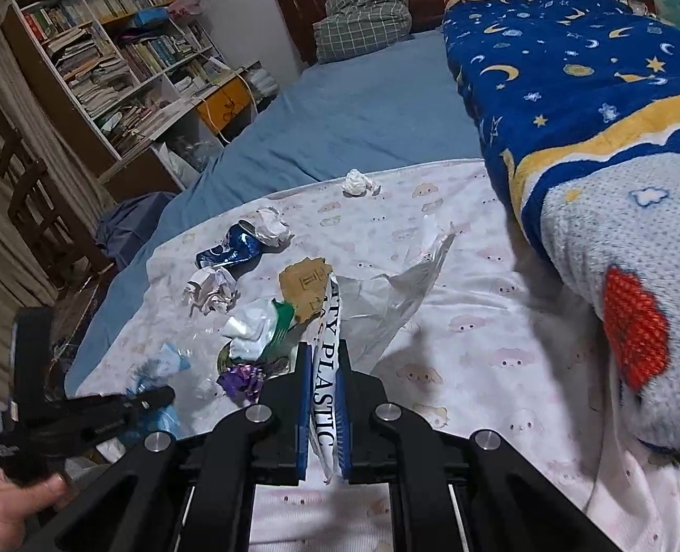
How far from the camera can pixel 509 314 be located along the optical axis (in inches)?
9.74

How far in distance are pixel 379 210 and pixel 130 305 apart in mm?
494

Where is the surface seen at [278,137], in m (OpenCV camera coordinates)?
(-0.161, -0.371, 0.802)

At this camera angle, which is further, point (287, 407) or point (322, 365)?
point (322, 365)

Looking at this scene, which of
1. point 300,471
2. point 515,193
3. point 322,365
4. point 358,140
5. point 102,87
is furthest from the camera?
point 102,87

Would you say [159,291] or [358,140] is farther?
[358,140]

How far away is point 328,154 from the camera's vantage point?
602 millimetres

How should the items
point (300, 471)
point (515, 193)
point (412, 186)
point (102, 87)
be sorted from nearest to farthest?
1. point (300, 471)
2. point (515, 193)
3. point (412, 186)
4. point (102, 87)

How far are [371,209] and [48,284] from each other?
142.1 centimetres

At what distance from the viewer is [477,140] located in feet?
1.497

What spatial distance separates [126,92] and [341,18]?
3.492 feet

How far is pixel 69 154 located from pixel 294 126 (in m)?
1.147

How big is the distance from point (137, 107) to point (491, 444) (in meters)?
1.557

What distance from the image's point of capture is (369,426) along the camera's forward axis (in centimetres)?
8.0

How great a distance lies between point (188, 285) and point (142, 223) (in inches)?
32.40

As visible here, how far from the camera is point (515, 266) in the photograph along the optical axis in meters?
0.281

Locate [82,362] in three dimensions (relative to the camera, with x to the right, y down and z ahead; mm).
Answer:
(-511, 177, 480)

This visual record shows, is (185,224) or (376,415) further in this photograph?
(185,224)

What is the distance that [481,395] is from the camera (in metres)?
0.209

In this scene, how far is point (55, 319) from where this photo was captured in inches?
34.59

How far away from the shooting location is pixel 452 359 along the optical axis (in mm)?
243

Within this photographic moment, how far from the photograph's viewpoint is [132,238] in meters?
0.950

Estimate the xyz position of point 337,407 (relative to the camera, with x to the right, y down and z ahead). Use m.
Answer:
(-0.001, 0.041, 0.095)
